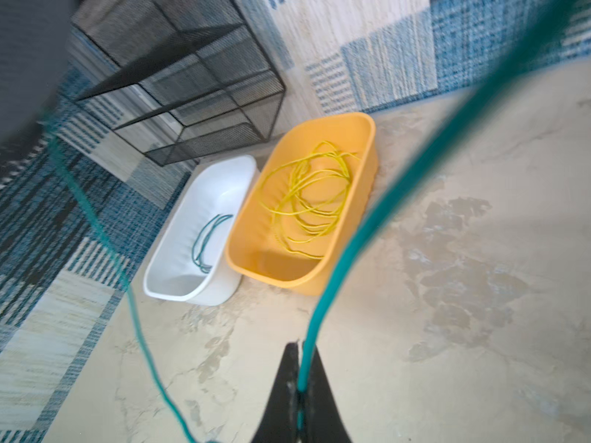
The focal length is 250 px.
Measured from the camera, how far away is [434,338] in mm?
225

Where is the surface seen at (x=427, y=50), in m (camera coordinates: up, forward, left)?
(0.236, 0.361, -0.196)

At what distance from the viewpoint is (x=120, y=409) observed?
376 mm

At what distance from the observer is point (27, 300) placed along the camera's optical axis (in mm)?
477

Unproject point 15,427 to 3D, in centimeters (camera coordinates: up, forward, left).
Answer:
(-34.7, 46.2, 50.4)

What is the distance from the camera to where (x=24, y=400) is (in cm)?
47.2

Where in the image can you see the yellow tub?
(279, 281)

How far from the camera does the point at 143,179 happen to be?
0.651 meters

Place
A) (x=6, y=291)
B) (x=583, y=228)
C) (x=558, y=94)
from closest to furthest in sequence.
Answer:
1. (x=583, y=228)
2. (x=558, y=94)
3. (x=6, y=291)

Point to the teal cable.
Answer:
(310, 333)

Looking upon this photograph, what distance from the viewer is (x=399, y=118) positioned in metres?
0.389

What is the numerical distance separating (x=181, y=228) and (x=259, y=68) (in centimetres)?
30.9

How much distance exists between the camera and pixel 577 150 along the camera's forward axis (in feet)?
0.795

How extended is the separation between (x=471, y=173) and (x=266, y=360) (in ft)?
1.034

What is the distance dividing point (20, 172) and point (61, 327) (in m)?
0.292

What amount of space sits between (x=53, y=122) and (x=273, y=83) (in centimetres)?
45.7

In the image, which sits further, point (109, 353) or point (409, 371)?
point (109, 353)

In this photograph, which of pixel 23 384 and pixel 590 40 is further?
pixel 23 384

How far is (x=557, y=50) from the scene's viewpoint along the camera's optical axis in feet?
1.031
